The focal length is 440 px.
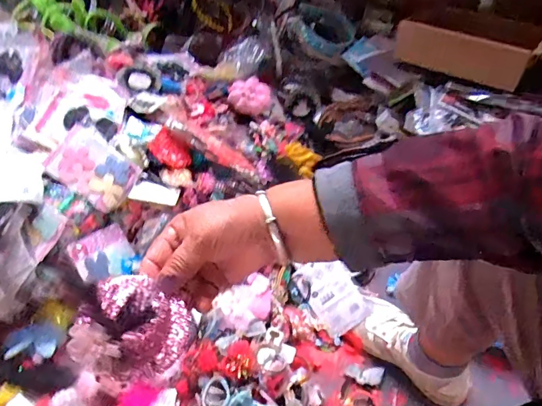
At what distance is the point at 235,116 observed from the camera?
3.357ft

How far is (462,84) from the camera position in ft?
3.089

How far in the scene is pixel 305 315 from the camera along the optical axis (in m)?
0.794

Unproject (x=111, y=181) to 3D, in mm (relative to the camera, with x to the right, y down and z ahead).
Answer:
(-281, -38, 770)

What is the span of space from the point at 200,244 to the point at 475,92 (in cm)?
79.8

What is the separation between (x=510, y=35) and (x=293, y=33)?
0.767 m

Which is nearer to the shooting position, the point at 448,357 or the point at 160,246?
the point at 160,246

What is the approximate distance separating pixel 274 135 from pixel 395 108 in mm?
287

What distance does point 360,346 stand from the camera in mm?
774

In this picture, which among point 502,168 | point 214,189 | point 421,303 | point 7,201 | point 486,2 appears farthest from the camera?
point 486,2

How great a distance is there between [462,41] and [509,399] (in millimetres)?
677

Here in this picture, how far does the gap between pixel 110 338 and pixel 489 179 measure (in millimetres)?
280

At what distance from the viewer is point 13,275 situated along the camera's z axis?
27.69 inches

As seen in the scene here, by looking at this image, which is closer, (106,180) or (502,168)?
(502,168)

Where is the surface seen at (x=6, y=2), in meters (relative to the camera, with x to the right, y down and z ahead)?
(-0.615, -0.466, 1.019)

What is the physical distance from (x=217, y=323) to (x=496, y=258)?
1.797ft

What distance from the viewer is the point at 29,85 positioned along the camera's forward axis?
804 millimetres

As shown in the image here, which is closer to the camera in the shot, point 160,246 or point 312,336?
point 160,246

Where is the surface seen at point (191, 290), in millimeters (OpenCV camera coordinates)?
(-67, 74, 370)

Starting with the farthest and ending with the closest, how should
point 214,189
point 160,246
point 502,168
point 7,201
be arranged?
point 214,189 > point 7,201 > point 160,246 > point 502,168

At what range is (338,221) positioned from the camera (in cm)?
33.3

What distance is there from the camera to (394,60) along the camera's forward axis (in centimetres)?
101.2

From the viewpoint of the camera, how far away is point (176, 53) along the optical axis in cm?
110.6
